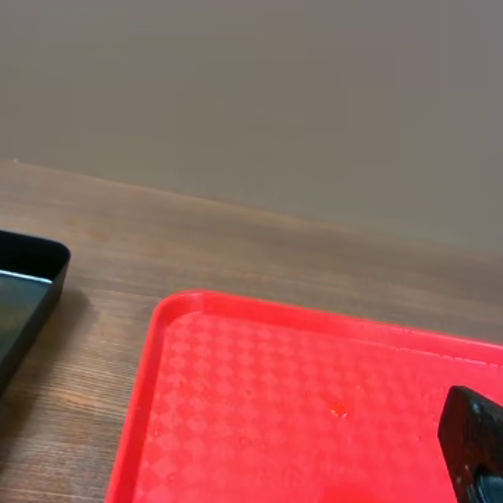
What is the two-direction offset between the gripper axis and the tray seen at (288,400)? right 2.1 in; down 6.6 in
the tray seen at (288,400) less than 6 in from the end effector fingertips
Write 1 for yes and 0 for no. 0
